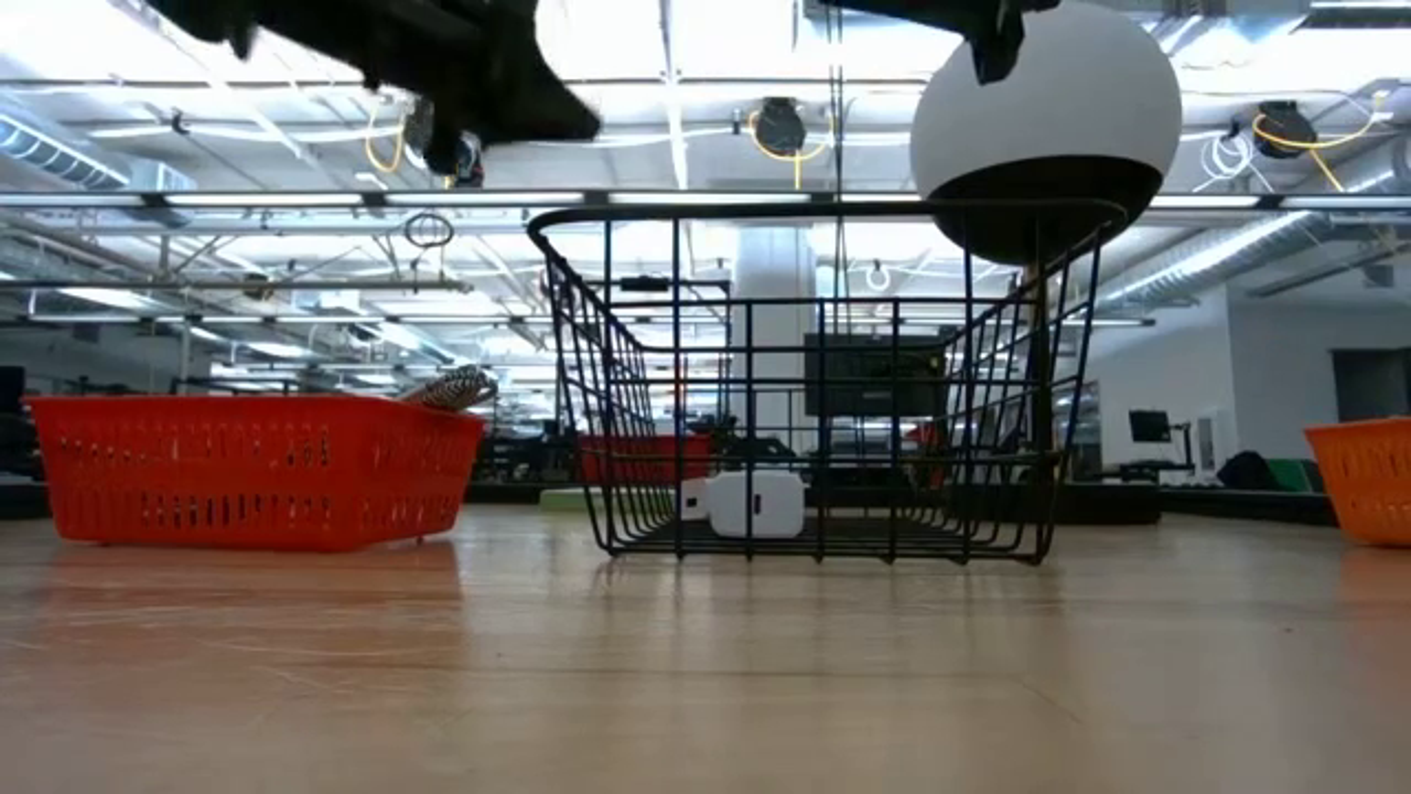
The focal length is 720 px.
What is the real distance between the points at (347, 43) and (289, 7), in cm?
3.4
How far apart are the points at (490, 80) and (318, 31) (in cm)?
10.1
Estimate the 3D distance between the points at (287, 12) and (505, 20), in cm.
12.5
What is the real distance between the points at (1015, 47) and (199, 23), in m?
0.453
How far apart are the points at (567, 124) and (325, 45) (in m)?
0.144
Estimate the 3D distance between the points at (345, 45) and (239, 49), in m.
0.054
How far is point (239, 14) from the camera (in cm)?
37.4
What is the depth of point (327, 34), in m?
0.398
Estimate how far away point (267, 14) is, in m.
0.388
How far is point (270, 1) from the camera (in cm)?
38.1
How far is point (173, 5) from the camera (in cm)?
39.8
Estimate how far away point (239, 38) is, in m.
0.382
